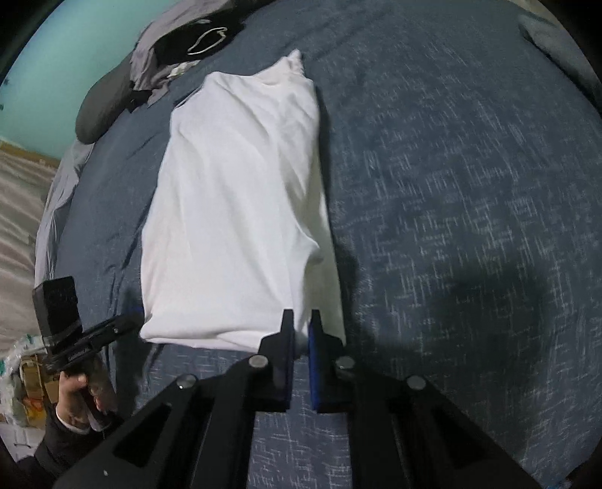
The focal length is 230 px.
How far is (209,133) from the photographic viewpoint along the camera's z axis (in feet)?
0.769

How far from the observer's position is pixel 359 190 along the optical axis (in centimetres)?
15.9

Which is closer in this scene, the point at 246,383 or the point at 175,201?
the point at 246,383

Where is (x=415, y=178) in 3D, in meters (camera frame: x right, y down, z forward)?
(0.084, -0.055, 0.141)

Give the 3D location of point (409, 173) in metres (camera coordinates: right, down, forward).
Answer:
(0.081, -0.060, 0.144)

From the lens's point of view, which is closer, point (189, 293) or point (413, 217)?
point (413, 217)

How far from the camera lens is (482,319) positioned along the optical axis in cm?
9.8

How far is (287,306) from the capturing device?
13.6cm

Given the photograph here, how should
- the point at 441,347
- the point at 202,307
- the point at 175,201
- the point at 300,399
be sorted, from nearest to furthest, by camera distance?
1. the point at 441,347
2. the point at 300,399
3. the point at 202,307
4. the point at 175,201

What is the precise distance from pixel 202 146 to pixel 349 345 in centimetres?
25.8

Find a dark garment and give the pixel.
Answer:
(196, 41)

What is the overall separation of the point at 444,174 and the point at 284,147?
127 mm

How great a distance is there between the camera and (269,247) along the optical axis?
0.158 m

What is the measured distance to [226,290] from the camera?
167mm

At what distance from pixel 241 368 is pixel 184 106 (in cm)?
39.0

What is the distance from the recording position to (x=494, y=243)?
10.3 cm

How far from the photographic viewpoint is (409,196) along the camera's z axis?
0.459ft

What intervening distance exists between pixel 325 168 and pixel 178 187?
174 millimetres
